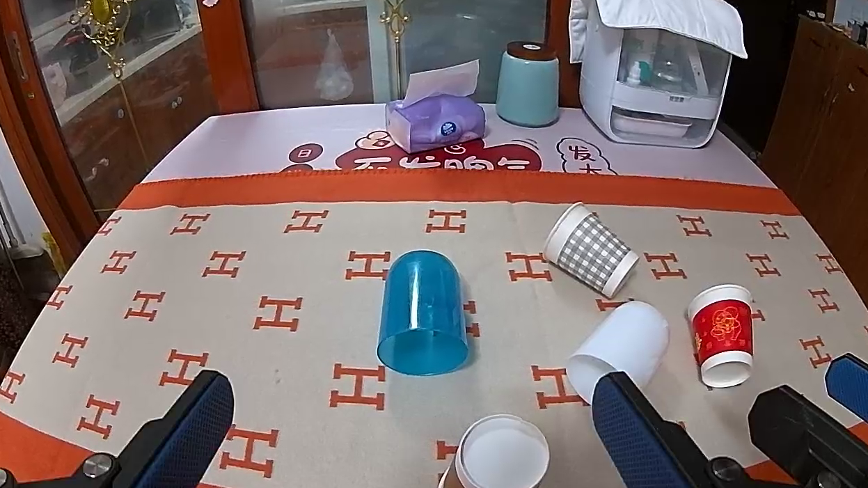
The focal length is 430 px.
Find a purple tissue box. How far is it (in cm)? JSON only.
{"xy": [434, 120], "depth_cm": 63.3}
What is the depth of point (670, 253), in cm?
45.7
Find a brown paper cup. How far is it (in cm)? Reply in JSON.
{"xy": [494, 475], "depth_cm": 21.4}
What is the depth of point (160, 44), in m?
0.790
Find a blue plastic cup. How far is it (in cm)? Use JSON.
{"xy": [422, 312], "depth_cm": 33.6}
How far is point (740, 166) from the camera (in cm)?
62.3
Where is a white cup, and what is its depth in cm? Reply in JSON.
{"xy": [621, 350], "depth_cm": 29.9}
